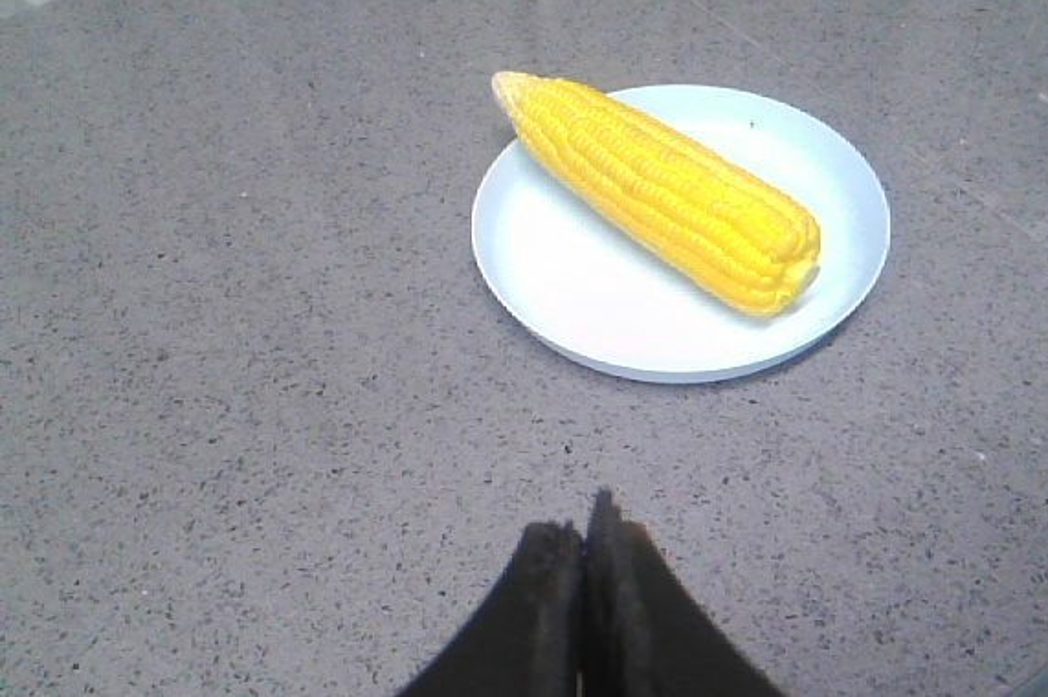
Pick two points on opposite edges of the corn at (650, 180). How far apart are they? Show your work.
Physical size ≈ 4.6 cm
Opposite edges: (620, 226), (681, 134)
Size in pixels = √((681 − 620)² + (226 − 134)²) = 110 px
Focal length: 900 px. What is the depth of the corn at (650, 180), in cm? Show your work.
Distance from the camera = focal length × physical size ÷ size in pixels = 900 × 4.6 ÷ 110 = 37.6 cm
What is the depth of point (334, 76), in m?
0.512
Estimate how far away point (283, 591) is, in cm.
32.0
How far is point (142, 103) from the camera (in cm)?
50.4
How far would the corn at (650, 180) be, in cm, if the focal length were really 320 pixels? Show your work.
Distance from the camera = focal length × physical size ÷ size in pixels = 320 × 4.6 ÷ 110 = 13.4 cm
